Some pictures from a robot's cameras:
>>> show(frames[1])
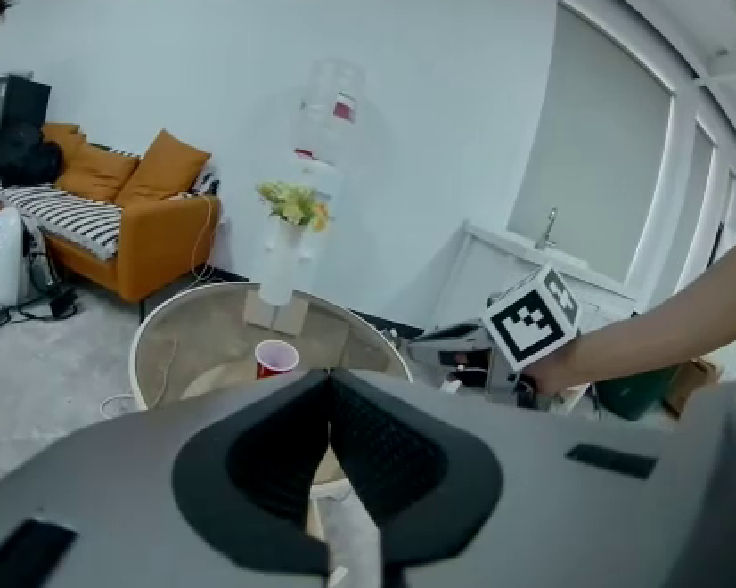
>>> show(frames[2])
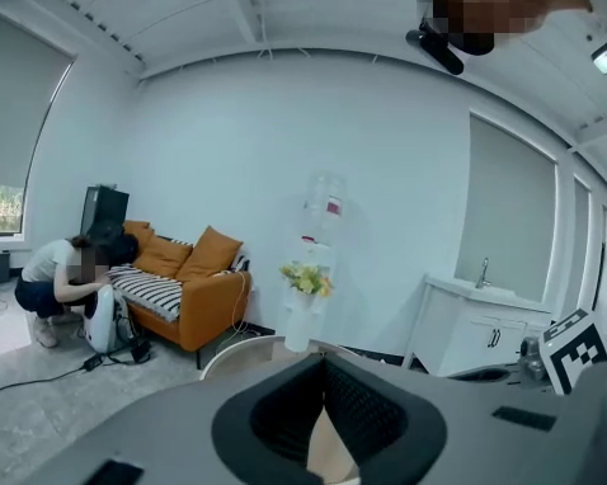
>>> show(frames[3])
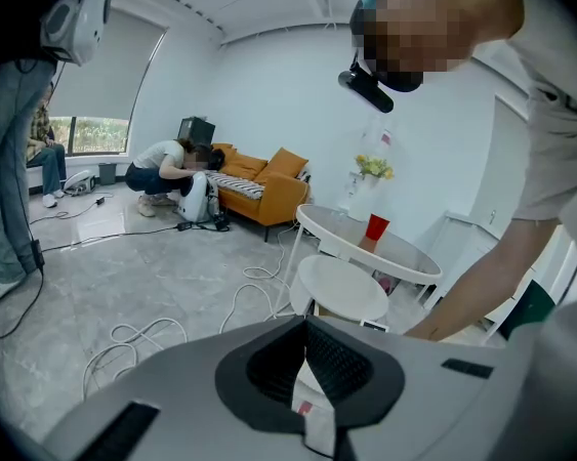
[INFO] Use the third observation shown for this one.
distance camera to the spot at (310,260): 29 inches
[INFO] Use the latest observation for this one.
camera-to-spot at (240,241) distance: 45 inches
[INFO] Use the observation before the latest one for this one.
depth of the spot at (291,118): 58 inches
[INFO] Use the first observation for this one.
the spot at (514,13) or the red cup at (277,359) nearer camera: The red cup at (277,359)
